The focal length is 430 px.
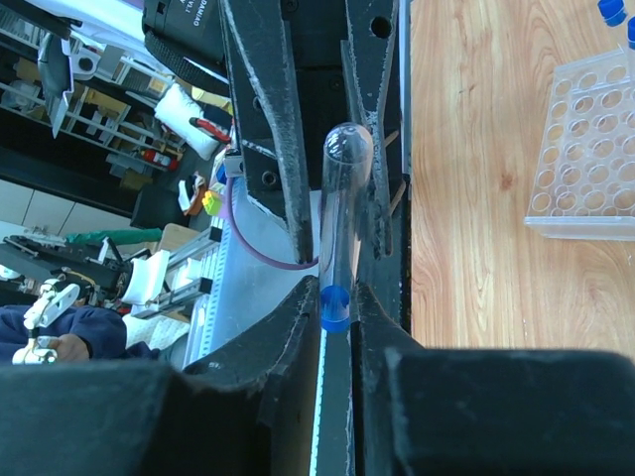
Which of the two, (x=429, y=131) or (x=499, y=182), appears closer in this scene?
(x=499, y=182)

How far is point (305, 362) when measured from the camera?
9.7 centimetres

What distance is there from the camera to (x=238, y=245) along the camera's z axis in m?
0.822

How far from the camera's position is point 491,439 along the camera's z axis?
29 mm

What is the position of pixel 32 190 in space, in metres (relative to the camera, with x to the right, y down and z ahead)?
(-2.544, -0.424, 4.010)

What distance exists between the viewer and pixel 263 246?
73.7cm

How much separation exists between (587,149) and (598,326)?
124 mm

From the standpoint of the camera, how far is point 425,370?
33mm

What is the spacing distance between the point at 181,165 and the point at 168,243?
2715 millimetres

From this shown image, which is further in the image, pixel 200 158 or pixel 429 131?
pixel 200 158

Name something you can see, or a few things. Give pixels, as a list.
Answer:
- clear tube rack (595,149)

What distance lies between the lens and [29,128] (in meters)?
4.356

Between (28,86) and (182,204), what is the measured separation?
191.5cm

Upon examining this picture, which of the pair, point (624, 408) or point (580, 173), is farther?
point (580, 173)

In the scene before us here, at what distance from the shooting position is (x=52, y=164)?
428.9 centimetres

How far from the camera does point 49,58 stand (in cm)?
64.1

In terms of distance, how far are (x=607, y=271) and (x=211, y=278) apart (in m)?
0.734

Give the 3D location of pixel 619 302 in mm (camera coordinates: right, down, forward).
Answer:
(203, 44, 268)
